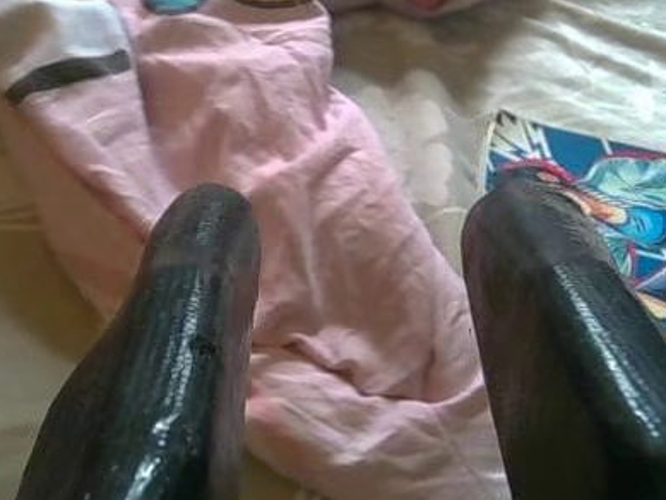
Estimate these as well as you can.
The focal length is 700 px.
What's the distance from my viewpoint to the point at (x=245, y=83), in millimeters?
290
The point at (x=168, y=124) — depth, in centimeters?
28.9
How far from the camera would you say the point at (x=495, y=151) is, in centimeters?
35.5
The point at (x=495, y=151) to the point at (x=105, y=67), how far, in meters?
0.197
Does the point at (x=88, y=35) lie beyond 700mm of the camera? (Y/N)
N
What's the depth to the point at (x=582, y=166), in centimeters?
35.4
